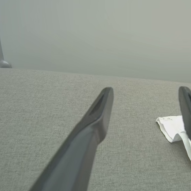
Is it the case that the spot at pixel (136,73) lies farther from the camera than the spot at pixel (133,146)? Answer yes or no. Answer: yes
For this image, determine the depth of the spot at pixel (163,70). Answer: roughly 64.6 cm
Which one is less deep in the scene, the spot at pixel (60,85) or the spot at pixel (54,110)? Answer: the spot at pixel (54,110)
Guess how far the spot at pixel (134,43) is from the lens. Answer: roughly 59.1 cm
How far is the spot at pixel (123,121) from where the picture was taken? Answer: roughly 29.0 cm
